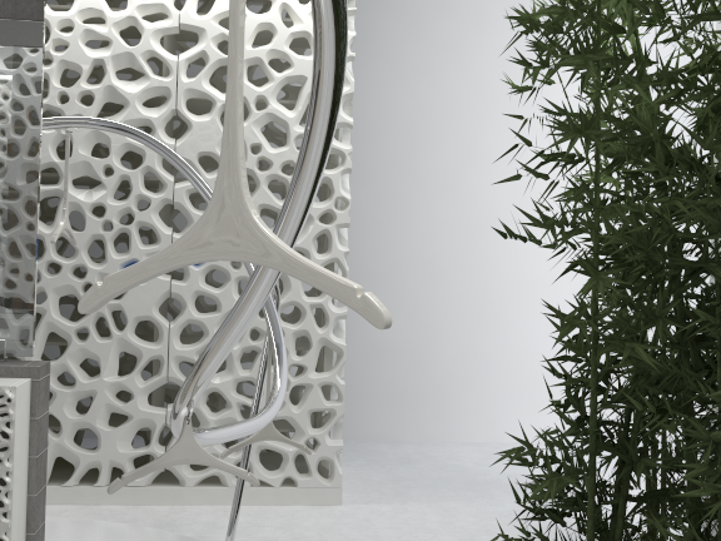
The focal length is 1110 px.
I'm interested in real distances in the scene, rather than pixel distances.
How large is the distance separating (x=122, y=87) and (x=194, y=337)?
170 centimetres

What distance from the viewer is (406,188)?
342 inches

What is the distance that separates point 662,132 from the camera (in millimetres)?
3795

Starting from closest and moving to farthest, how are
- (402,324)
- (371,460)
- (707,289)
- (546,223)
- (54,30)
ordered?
1. (546,223)
2. (707,289)
3. (54,30)
4. (371,460)
5. (402,324)

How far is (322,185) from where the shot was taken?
7209 millimetres

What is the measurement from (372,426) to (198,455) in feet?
18.6

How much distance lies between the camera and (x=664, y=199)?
3546 mm

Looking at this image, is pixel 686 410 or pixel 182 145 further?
pixel 182 145

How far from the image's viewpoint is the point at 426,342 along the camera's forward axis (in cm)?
871

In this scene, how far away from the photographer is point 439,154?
28.6ft

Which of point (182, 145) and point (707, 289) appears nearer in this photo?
point (707, 289)

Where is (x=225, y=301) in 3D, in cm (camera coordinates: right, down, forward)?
(-76, 17, 630)

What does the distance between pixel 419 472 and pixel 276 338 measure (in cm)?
292

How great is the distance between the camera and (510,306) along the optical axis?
8.77 meters

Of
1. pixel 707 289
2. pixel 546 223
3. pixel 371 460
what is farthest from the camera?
pixel 371 460

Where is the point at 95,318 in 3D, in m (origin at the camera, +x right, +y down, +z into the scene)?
(-1.48, 0.27, 6.26)

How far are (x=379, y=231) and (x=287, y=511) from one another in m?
3.02

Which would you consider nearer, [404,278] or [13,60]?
[13,60]

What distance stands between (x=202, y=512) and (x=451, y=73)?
13.7ft

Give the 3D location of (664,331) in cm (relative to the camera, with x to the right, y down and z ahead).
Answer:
(99, 20, 358)

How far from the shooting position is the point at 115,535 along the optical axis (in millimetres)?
4985

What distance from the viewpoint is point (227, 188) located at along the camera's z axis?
134 centimetres

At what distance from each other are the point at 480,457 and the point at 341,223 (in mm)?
2535
